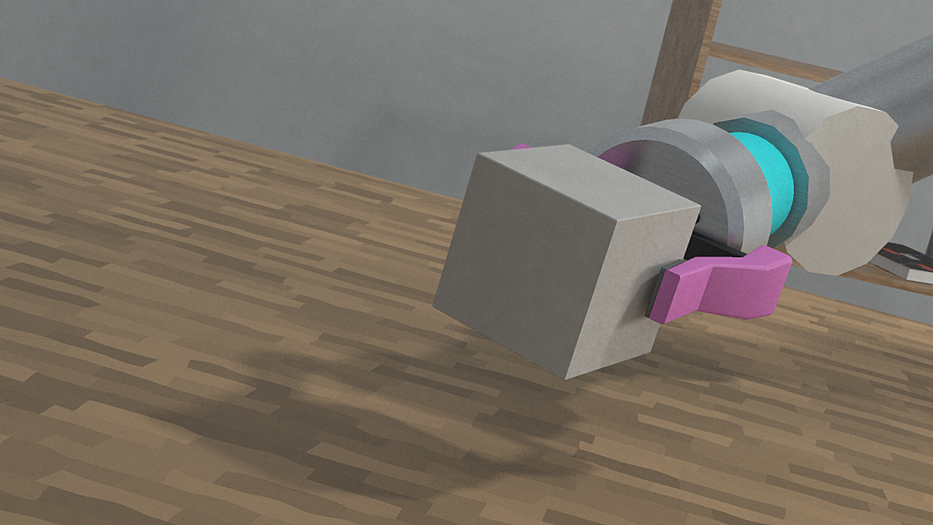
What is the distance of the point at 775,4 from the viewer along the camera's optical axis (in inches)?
161.81

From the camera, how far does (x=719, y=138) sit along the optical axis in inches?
23.94

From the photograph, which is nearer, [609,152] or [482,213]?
[482,213]

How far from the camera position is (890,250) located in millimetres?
2414

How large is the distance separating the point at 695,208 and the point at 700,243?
2.17 inches

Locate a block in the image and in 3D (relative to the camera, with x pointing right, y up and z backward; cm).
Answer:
(561, 257), at (3.1, 0.2, -50.4)

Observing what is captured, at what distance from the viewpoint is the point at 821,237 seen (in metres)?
0.725

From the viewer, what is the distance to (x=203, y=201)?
0.882 metres

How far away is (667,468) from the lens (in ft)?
1.983

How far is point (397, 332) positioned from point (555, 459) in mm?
145

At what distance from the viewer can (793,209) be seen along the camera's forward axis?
691 mm

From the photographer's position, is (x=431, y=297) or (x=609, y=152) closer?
(x=609, y=152)

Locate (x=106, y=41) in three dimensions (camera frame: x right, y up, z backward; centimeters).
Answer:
(-93.2, 57.3, -401.4)

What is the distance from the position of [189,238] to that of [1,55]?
3.425 meters

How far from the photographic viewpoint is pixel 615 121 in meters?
4.152

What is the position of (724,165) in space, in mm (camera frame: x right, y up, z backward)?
(98, 37, -588)

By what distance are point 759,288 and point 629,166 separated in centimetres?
7.7

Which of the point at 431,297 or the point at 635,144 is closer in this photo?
the point at 635,144
